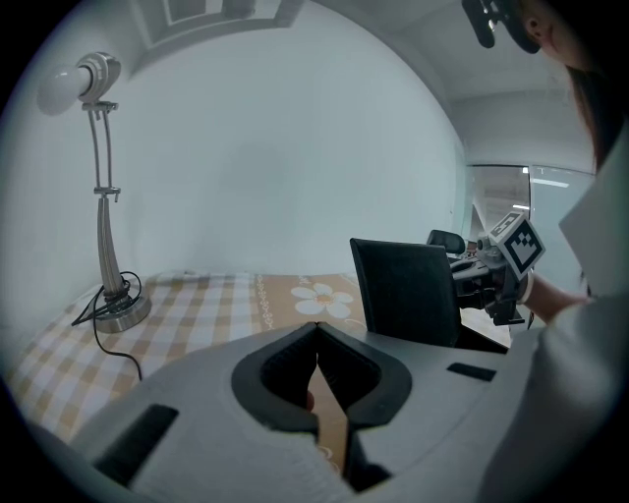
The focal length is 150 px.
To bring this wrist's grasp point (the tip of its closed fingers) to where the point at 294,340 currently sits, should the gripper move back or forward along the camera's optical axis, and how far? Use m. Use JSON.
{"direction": "back", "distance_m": 0.030}

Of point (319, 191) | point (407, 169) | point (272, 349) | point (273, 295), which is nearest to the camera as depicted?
point (272, 349)

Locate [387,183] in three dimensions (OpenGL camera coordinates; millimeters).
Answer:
(362, 336, -653)

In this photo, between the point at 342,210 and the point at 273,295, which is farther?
the point at 342,210

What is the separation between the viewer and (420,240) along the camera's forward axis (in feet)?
3.032

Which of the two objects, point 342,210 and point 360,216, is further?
point 360,216

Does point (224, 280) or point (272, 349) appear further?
point (224, 280)

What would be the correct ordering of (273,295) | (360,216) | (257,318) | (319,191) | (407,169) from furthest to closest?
(407,169) → (360,216) → (319,191) → (273,295) → (257,318)

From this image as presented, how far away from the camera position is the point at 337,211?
0.557 m

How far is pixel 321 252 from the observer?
0.566 metres

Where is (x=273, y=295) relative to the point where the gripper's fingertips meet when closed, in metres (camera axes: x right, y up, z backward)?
(-0.118, -0.066, -0.272)

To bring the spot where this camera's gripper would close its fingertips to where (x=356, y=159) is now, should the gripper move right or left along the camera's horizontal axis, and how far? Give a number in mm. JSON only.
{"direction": "right", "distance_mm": 163}

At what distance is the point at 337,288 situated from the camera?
0.469 metres

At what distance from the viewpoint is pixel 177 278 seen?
320 mm

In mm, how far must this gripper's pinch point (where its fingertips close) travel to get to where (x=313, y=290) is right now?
334

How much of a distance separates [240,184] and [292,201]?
0.171 metres

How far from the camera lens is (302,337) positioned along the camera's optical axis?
8.5cm

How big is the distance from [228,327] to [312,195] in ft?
1.485

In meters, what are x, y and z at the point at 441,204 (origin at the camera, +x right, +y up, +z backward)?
(1.112, 0.404, -1.029)

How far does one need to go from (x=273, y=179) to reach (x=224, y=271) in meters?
0.328

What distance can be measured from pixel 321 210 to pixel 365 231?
241 mm

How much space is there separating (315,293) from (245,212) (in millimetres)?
319

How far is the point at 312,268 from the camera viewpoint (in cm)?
56.1

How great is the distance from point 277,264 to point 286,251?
5.4 centimetres

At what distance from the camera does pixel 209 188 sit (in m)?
0.351

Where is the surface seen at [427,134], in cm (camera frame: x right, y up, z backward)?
(83.2, 86.7, -76.3)

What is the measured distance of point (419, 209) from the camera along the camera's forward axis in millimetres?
840
